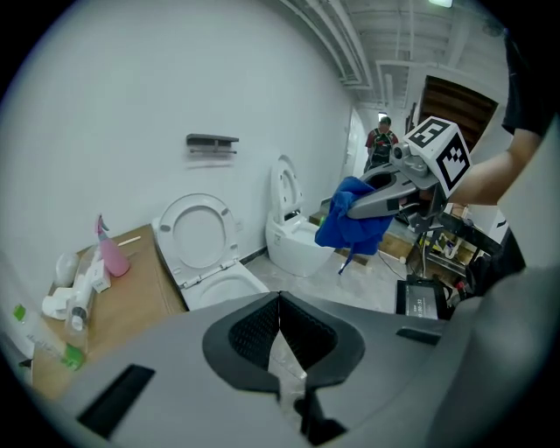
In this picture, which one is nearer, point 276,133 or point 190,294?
point 190,294

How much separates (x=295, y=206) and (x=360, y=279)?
1003 millimetres

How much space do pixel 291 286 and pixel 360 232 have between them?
3.514 ft

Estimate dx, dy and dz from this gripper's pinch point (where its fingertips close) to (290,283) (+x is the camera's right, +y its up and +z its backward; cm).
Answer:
(9.7, -47.5, -103.6)

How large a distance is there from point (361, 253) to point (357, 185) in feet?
0.394

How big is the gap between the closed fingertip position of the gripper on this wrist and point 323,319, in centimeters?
5.1

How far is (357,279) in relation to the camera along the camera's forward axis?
1.191 meters

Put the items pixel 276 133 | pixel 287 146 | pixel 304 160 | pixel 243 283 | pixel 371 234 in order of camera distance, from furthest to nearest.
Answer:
pixel 304 160 > pixel 287 146 > pixel 276 133 > pixel 243 283 > pixel 371 234

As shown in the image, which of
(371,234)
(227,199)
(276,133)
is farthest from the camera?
(276,133)

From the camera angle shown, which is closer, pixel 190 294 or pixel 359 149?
pixel 190 294

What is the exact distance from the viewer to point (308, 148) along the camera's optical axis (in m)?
1.463

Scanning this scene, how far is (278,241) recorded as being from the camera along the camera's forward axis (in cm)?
114.7

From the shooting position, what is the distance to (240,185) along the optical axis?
3.148 ft

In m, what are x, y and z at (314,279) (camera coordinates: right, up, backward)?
(0.337, -0.523, -1.195)

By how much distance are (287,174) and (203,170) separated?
72.3cm

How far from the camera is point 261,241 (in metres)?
1.384

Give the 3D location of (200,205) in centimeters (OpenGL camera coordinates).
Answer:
(-34.8, 8.9, -53.4)

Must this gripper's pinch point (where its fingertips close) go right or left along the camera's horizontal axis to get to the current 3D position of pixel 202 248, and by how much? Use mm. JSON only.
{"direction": "left", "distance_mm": 385}

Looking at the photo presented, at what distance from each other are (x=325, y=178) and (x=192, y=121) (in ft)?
6.610

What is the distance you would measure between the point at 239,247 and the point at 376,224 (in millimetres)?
1133

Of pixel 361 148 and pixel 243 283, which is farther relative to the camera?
pixel 361 148

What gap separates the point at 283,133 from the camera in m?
1.094

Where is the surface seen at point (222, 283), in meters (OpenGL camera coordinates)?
(-0.330, -0.342, -0.699)

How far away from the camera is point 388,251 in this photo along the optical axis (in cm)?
155.4

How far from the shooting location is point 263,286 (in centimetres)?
62.8

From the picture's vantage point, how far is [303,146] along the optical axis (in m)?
1.375

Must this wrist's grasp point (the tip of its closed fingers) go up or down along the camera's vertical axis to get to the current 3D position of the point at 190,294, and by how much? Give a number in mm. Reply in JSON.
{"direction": "down", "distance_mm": 272}
